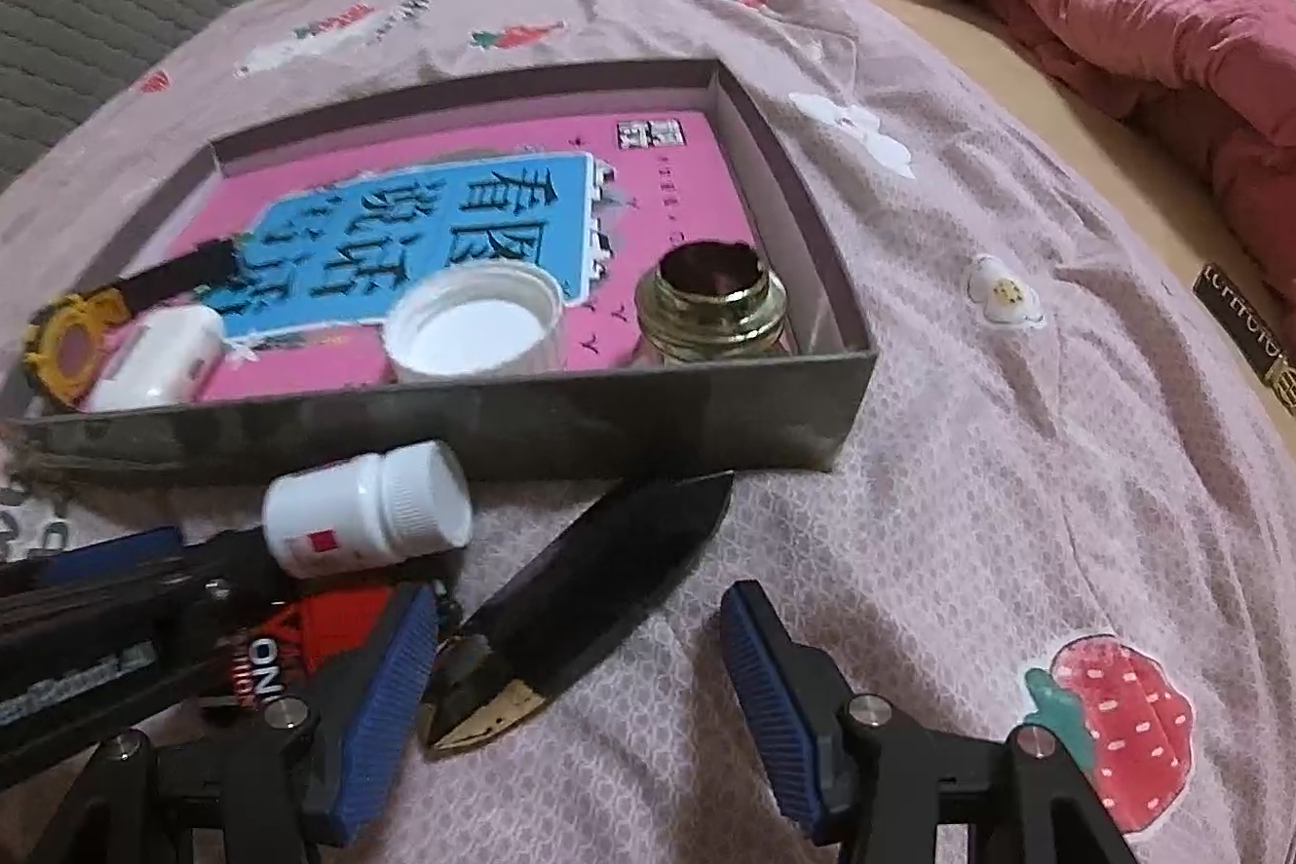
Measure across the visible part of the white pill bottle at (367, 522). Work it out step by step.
Real size ≈ 2.6 cm
Edges: (352, 458), (379, 569)
Size in the image = sqrt((379 - 352)^2 + (569 - 458)^2) = 114 px
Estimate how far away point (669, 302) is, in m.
0.13
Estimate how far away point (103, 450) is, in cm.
14.9
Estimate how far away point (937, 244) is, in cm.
19.4
